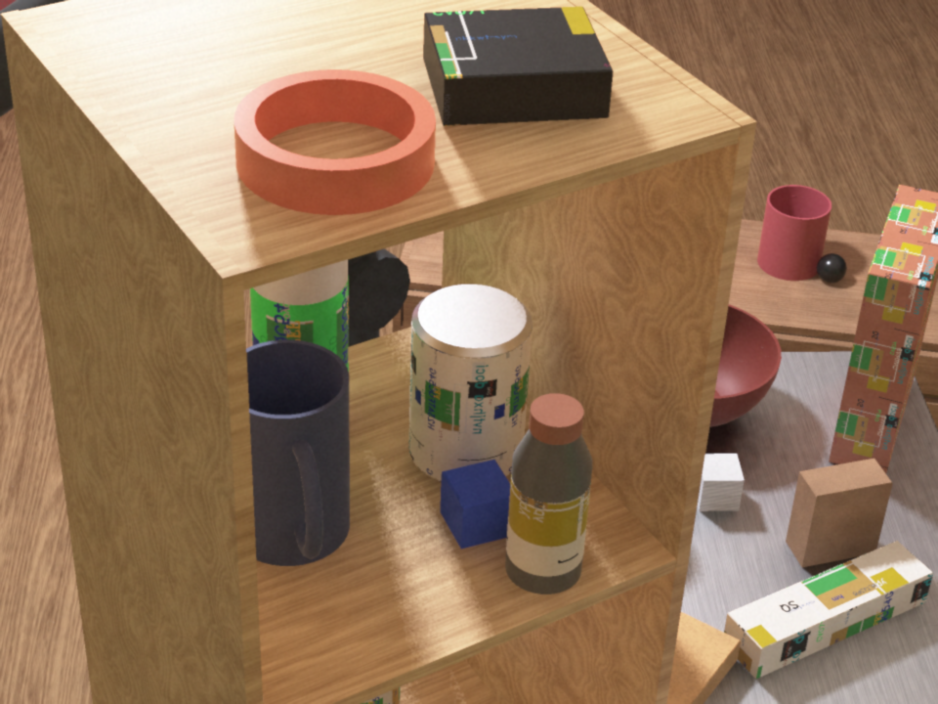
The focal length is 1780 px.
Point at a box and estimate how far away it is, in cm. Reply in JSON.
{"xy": [889, 330], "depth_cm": 153.8}
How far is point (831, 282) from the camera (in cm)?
254.6
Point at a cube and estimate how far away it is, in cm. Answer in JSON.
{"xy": [720, 483], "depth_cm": 156.2}
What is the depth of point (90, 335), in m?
0.999
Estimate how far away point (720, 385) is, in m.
1.717
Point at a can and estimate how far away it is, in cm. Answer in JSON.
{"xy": [468, 378], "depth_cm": 106.9}
